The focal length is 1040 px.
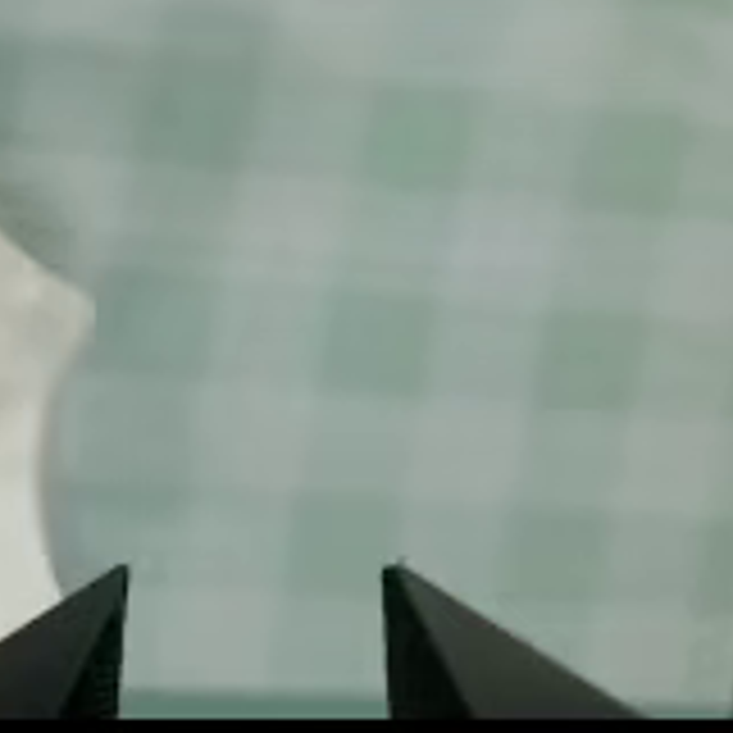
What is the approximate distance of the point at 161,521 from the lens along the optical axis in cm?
36.7

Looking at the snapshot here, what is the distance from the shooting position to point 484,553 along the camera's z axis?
0.40 metres

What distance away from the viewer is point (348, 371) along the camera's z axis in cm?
38.4

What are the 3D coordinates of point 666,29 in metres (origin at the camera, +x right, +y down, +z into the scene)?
(0.112, -0.127, 0.414)

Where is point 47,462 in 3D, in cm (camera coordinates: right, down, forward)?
(-11.2, 3.4, 35.8)

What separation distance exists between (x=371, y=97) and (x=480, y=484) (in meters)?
0.15

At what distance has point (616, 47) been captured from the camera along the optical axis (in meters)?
0.41

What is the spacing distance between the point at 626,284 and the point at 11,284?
0.23 m

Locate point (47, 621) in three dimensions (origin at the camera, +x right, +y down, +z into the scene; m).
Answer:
(-0.050, 0.040, 0.160)

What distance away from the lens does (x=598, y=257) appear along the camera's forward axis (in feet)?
1.34

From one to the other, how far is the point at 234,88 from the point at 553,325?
0.482ft

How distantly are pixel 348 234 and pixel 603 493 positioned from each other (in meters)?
0.14

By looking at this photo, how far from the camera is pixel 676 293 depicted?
416 millimetres

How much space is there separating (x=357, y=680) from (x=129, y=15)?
10.00 inches

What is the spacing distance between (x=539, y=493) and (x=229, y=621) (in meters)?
0.12

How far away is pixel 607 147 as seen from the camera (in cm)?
40.9

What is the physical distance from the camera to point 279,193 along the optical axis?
0.38m

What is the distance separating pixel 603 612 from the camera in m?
0.41
